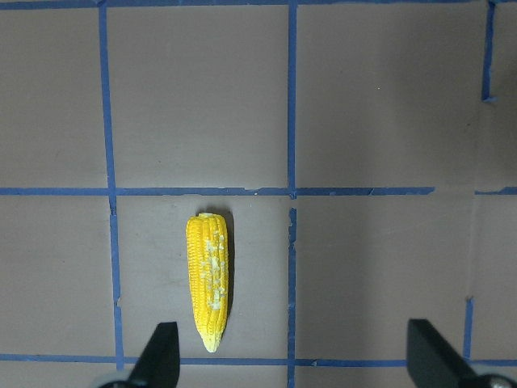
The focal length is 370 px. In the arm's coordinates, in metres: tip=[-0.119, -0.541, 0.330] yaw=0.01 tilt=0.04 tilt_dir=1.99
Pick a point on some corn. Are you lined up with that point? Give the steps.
Corn: at (207, 234)
Where the gripper would land: (276, 219)
Offset right in the picture ≈ -0.085 m
Offset up in the picture ≈ -0.011 m
Picture right, in the arm's axes = (cos(yaw), sin(yaw)) = (cos(0.01), sin(0.01)) = (1.000, 0.010)
Picture up, in the arm's axes = (-sin(yaw), cos(yaw)) = (-0.010, 1.000)
Move = offset right · picture right + offset up · picture up = -0.085 · (1.000, 0.010) + (-0.011) · (-0.010, 1.000) = (-0.085, -0.012) m
Target = tip + move = (-0.119, -0.541) + (-0.085, -0.012) = (-0.204, -0.553) m
Length of the move = √((-0.085)² + (-0.012)²) = 0.086 m
Lined up (within 0.02 m)? 0.086 ≥ 0.02, so no
